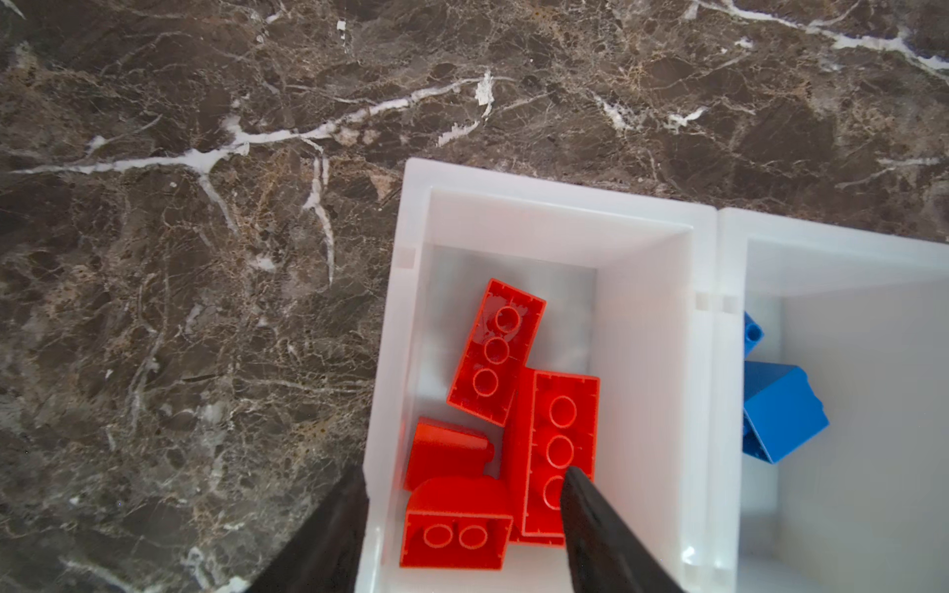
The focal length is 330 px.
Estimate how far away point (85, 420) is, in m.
0.177
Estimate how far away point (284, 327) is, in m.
0.189
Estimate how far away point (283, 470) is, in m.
0.181
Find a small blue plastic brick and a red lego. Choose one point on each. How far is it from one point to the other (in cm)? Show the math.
Small blue plastic brick: pixel (786, 418), depth ≈ 16.7 cm
Red lego: pixel (496, 355), depth ≈ 17.4 cm
Difference in the image plane ≈ 14.8 cm
Depth difference = 17.4 - 16.7 = 0.7 cm
Distance = √(difference in the image plane² + depth difference²) = √(14.8² + 0.7²) = 14.8 cm
